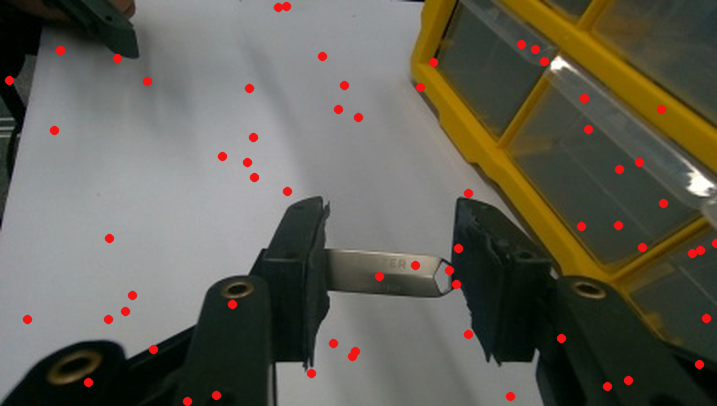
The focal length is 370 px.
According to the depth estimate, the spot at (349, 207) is 24.8 cm from the camera.
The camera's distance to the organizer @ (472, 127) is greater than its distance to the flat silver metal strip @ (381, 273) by 20.3 cm.
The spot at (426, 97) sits 35.8 cm from the camera.
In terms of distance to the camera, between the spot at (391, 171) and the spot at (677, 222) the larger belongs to the spot at (391, 171).
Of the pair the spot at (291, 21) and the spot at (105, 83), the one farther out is the spot at (291, 21).
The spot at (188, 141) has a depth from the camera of 25.5 cm.
